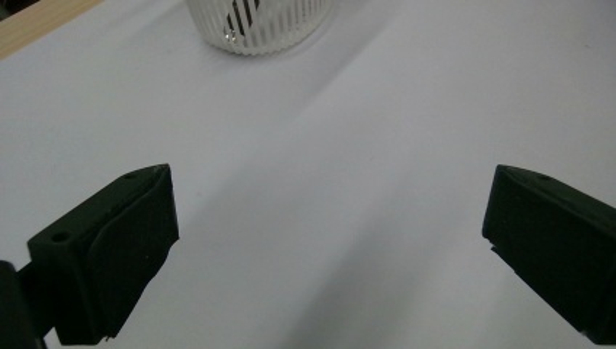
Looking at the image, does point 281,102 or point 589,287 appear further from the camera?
point 281,102

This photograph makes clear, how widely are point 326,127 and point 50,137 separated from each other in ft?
0.63

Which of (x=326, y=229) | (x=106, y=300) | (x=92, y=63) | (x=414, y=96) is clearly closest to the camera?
(x=106, y=300)

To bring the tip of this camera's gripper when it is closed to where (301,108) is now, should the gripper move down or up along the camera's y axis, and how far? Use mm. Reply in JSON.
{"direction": "up", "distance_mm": 53}

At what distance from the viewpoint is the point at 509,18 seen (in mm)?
266

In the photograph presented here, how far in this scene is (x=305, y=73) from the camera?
0.24 metres

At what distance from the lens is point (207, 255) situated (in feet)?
0.56

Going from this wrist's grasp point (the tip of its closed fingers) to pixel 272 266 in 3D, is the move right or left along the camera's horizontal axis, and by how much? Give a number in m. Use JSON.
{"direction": "left", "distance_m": 0.029}

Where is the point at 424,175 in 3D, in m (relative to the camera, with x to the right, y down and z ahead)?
(0.073, 0.001, 0.193)

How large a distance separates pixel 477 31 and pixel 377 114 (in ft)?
0.42

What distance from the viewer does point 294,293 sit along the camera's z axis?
0.527ft

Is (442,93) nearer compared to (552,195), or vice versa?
(552,195)

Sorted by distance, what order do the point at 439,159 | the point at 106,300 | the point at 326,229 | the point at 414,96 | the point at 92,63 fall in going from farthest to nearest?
the point at 92,63, the point at 414,96, the point at 439,159, the point at 326,229, the point at 106,300

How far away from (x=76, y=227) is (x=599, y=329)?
4.12 inches

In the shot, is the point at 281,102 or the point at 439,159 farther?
the point at 281,102

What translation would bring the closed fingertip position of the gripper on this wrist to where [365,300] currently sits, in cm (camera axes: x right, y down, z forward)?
(1.9, 5.7, 4.5)

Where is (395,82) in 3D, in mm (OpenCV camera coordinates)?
(66, -68, 232)

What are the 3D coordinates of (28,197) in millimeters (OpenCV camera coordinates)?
(-172, 14, 193)

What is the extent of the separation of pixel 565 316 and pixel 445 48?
23.0 centimetres

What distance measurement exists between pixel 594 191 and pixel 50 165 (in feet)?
1.11

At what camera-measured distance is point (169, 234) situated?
0.09 metres

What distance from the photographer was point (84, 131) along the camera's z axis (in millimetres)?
218

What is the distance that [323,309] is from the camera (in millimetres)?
157

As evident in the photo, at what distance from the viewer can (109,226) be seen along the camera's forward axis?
0.210ft

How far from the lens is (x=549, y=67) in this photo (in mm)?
235

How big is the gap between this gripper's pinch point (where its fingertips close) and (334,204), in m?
0.07

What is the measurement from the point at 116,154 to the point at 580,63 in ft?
1.12
